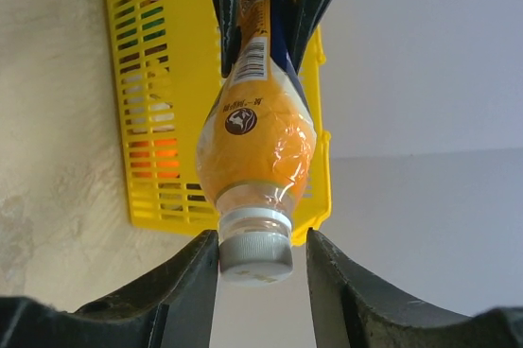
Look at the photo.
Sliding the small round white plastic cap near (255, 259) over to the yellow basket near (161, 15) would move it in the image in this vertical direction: up.
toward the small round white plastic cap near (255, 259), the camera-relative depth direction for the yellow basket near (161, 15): closer
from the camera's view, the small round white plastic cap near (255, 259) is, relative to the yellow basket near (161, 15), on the right.
